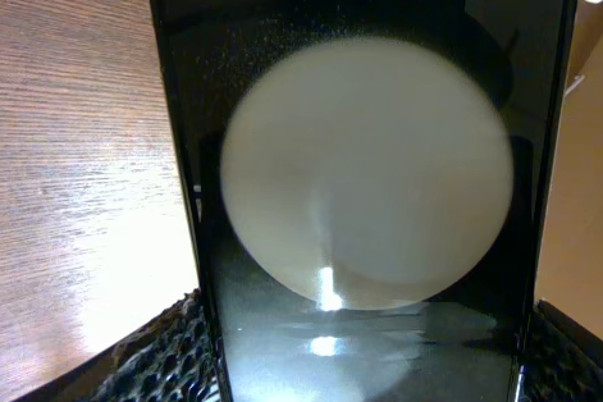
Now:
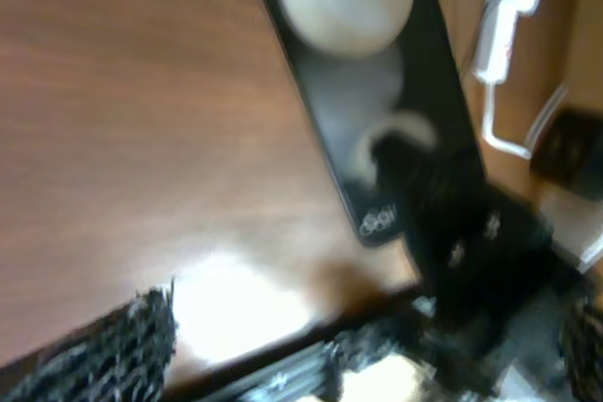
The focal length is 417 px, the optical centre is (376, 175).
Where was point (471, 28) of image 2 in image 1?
hidden
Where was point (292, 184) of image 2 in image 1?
hidden
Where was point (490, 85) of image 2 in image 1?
hidden
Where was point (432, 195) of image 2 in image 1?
out of view
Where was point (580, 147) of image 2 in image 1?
moved
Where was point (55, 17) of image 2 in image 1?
out of view
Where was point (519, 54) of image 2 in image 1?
hidden
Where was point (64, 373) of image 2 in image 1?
on the gripper
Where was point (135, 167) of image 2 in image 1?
out of view
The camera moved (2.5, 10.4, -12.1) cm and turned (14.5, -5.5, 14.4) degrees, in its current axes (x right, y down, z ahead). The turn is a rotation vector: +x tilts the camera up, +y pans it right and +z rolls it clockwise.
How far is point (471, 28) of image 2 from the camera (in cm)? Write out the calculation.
Same point in image 1: hidden, so can't triangulate
Depth by eye ≈ 59.6 cm
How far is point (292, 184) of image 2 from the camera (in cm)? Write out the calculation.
Same point in image 1: hidden, so can't triangulate
Depth by eye ≈ 40.1 cm
